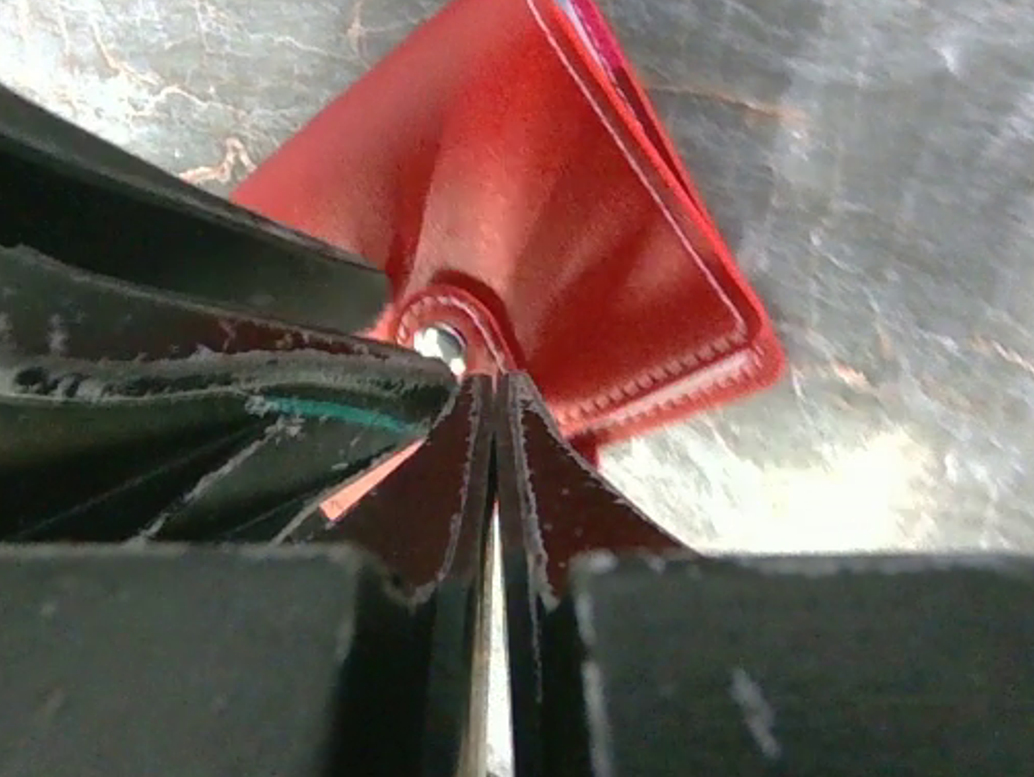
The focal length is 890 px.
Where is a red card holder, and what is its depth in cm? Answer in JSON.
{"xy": [487, 172], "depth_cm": 14.6}
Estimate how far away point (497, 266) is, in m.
0.15
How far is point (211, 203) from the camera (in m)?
0.13
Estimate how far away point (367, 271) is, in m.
0.16
